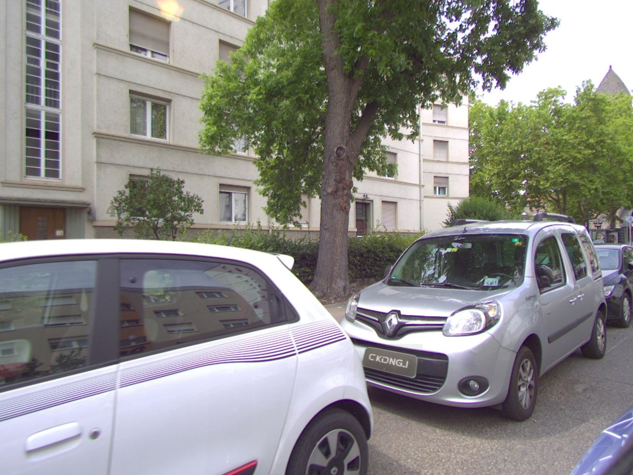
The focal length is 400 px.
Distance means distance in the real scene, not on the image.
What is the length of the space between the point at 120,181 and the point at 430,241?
40.4ft

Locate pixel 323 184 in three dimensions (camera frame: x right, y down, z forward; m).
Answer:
(0.15, -1.21, 9.50)

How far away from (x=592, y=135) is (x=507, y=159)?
821cm

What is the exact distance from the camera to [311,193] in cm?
1266

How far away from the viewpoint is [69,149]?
42.7 ft

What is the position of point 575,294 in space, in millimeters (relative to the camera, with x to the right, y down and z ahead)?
(2836, 596, 4522)

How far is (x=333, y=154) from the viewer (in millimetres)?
9249

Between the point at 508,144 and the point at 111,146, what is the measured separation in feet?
127

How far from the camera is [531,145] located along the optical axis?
39448mm

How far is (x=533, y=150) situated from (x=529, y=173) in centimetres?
225

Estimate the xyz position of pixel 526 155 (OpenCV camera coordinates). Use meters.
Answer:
(21.47, -8.11, 41.90)

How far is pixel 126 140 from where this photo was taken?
13999 millimetres

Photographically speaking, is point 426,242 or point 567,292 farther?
point 426,242

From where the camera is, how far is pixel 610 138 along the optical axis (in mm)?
40209

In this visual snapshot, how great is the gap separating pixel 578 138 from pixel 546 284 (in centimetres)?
4451

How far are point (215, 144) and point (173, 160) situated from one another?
6.16 meters

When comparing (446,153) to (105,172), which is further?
(446,153)

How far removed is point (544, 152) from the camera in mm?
38837

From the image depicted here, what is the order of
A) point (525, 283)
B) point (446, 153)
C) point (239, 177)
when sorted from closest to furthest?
point (525, 283), point (239, 177), point (446, 153)

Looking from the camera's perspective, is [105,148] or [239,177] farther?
[239,177]

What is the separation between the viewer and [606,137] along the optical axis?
4089 centimetres

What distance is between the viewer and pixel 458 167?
117 feet

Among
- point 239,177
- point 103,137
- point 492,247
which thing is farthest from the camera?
point 239,177
